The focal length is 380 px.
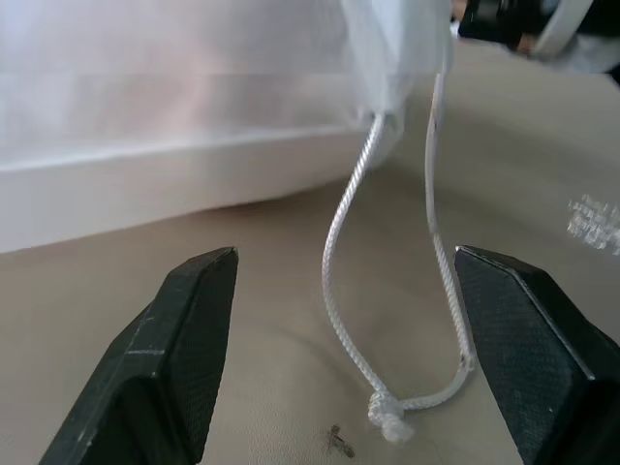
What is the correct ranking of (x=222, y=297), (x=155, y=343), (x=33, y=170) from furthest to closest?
(x=33, y=170), (x=222, y=297), (x=155, y=343)

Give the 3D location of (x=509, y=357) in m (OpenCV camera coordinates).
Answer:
(0.040, 0.025, 0.076)

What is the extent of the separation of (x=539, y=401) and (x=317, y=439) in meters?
0.07

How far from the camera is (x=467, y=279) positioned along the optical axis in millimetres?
97

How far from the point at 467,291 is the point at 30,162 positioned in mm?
138

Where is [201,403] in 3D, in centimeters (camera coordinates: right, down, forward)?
(-2.1, 3.2, 7.2)

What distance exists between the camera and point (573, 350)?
2.37 inches

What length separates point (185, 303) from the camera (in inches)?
2.69

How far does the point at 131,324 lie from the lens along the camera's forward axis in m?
0.07

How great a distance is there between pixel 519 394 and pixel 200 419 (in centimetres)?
6.1

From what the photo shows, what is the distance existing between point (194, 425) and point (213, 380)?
0.46 inches

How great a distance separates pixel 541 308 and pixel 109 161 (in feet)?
0.44

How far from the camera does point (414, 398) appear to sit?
12.7cm

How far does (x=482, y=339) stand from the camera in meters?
0.09

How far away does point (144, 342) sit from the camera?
61 millimetres

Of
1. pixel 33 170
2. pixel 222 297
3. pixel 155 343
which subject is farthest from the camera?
pixel 33 170

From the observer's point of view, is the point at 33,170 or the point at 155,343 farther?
the point at 33,170

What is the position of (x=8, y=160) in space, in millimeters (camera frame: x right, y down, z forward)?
(-96, -23, 119)

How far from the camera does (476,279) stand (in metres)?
0.09

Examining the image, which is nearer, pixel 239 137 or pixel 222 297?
pixel 222 297

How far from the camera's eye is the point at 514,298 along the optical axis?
0.244 feet
